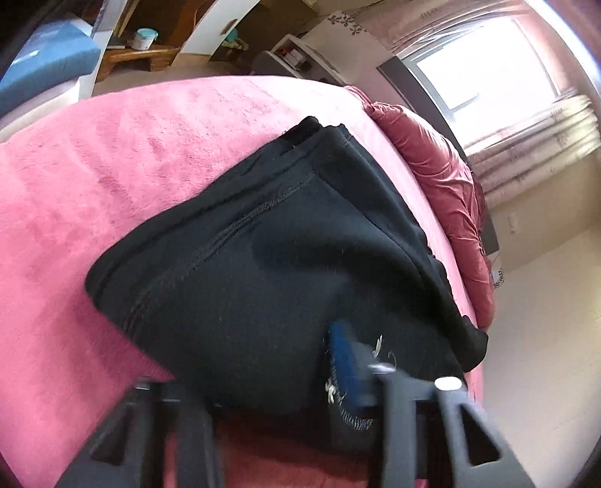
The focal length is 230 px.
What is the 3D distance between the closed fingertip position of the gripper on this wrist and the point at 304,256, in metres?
0.043

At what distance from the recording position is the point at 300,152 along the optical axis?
0.199m

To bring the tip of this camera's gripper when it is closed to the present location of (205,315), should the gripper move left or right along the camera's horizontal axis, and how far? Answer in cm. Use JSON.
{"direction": "left", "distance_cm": 3.6}

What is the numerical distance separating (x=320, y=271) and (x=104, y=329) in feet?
0.422

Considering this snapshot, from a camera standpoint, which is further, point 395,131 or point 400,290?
point 395,131

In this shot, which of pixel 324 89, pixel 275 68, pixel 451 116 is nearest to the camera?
pixel 324 89

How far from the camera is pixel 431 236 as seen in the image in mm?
597

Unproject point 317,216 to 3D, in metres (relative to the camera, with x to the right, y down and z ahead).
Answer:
(0.017, -0.036, 0.172)

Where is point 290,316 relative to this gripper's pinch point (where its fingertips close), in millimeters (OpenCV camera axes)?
(-3, -8, -14)

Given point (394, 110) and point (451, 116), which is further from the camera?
point (451, 116)

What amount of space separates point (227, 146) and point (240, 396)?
16.6cm

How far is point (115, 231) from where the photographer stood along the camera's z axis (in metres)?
0.084

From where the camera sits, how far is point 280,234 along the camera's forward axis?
14.3cm

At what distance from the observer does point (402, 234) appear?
0.771 ft

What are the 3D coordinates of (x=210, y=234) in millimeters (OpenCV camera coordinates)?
(-41, -15, 107)

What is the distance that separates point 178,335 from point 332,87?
2.728 feet

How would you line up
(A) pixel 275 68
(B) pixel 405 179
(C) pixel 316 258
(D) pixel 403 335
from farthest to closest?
(A) pixel 275 68 > (B) pixel 405 179 > (D) pixel 403 335 > (C) pixel 316 258

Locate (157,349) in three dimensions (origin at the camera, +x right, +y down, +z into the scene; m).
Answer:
(-0.055, 0.034, 0.076)

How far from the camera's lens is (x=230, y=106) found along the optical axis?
181mm

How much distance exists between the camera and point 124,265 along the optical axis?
0.242 ft

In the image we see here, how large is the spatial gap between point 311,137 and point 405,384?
22.6cm

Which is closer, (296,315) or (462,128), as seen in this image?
(296,315)

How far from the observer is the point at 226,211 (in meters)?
0.121

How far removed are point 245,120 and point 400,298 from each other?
229mm

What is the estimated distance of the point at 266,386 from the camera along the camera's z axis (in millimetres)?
93

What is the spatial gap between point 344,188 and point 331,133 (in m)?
0.068

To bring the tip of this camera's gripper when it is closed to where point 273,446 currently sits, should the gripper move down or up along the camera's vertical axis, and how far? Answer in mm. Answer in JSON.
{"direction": "down", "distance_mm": 69}
